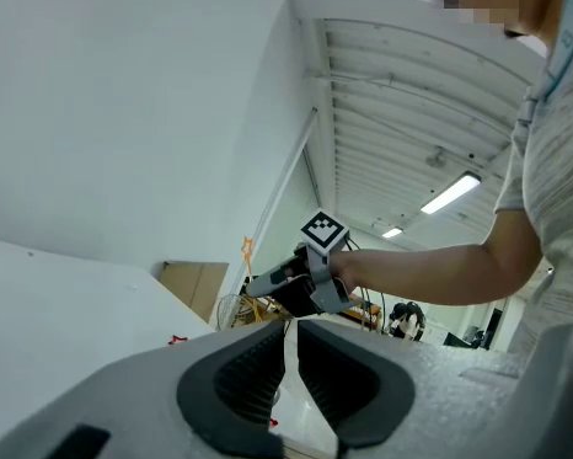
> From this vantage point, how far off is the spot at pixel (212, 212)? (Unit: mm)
About 1015 millimetres.
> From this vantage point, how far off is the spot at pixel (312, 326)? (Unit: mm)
About 95 millimetres.
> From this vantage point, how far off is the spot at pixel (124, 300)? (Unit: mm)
About 326 millimetres.
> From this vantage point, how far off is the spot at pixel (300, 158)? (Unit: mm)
About 2468 millimetres.
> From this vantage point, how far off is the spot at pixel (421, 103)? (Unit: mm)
About 1290 millimetres.
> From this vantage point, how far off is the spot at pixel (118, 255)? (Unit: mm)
About 570 millimetres.
